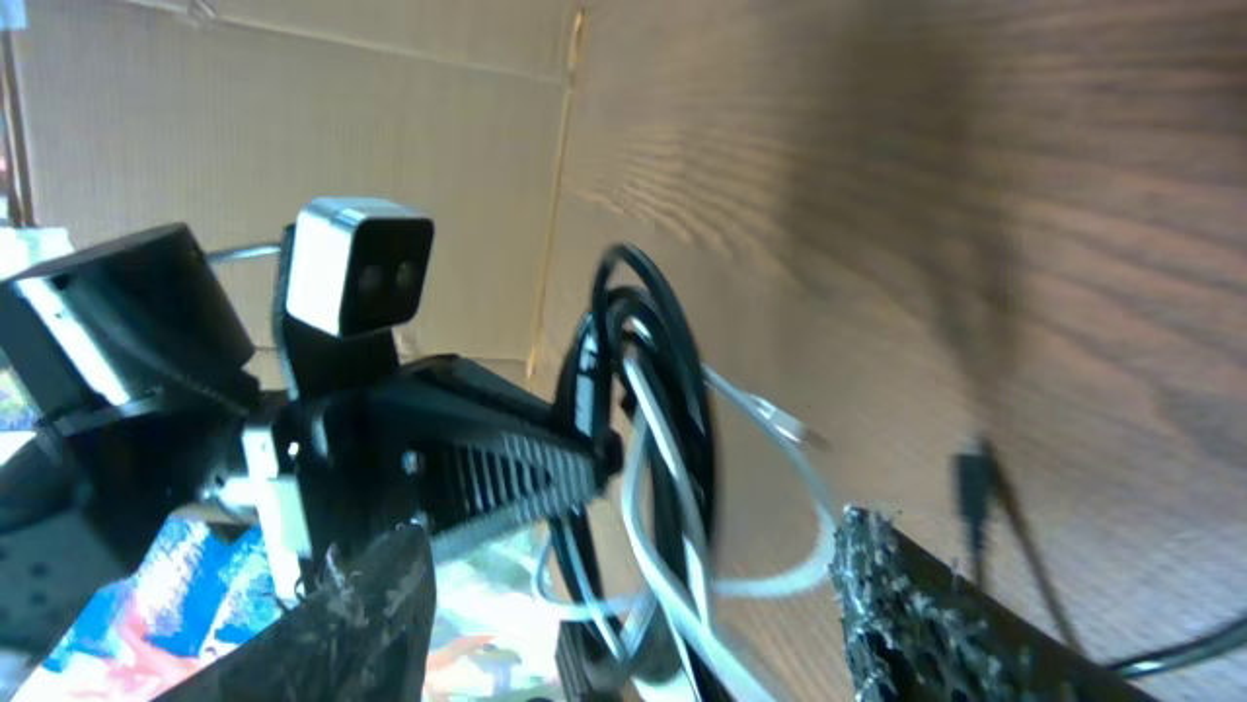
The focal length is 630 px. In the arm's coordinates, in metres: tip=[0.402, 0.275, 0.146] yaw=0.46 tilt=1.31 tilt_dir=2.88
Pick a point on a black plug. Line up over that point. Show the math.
Black plug: pixel (977, 465)
Going straight down, the gripper lands at: (1243, 564)
Error right in the picture ≈ -0.065 m
Error up in the picture ≈ 0.028 m
Picture right, in the arm's axes = (cos(yaw), sin(yaw)) = (cos(0.46), sin(0.46)) = (0.896, 0.444)
Picture up, in the arm's axes = (-sin(yaw), cos(yaw)) = (-0.444, 0.896)
Move = error right · picture right + error up · picture up = -0.065 · (0.896, 0.444) + 0.028 · (-0.444, 0.896) = (-0.071, -0.004) m
New position = tip + move = (0.402, 0.275) + (-0.071, -0.004) = (0.331, 0.271) m
Distance to move = √((-0.071)² + (-0.004)²) = 0.071 m
Lined up to begin with (within 0.02 m)? 0.071 ≥ 0.02, so no
